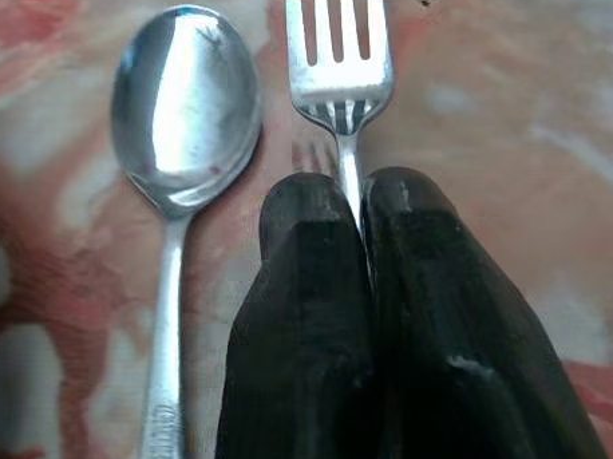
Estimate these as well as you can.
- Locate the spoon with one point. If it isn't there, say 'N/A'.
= (186, 109)
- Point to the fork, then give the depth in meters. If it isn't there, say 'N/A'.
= (341, 80), 0.13m
